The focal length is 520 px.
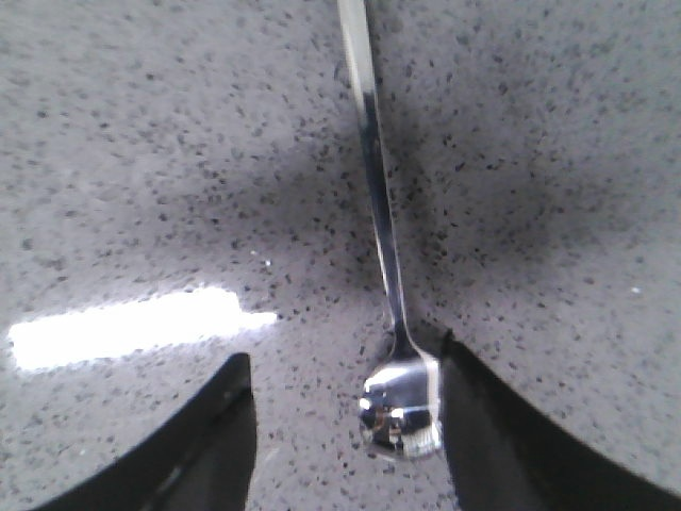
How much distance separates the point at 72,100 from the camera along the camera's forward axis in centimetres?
16.2

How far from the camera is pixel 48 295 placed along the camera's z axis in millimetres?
172

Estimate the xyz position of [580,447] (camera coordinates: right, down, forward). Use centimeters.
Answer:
(3.3, 2.8, 7.3)

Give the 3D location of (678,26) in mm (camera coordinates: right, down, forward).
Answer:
(112, -71, 172)

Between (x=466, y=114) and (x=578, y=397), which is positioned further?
(x=578, y=397)

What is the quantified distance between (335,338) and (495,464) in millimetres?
111

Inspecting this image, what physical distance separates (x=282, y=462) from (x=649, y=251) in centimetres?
14.9

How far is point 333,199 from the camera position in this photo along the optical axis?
17.3 centimetres

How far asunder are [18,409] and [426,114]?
0.550 ft

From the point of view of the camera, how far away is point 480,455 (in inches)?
3.16

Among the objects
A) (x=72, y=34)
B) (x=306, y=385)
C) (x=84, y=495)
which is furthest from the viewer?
(x=306, y=385)

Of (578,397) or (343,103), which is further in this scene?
(578,397)

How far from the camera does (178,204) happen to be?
0.557 ft

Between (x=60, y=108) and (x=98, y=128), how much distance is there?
1.2 cm

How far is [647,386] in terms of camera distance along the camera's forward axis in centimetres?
19.3

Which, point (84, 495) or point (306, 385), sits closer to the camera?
point (84, 495)

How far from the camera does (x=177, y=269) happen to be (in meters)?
0.173

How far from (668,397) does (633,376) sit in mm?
17

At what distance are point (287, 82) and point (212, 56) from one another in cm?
2.4

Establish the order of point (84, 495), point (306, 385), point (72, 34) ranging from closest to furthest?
point (84, 495)
point (72, 34)
point (306, 385)

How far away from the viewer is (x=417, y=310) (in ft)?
0.595

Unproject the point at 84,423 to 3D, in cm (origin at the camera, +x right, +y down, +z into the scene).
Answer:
(-8.6, 6.1, 18.0)

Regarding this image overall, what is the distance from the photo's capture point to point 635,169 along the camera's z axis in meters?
0.179
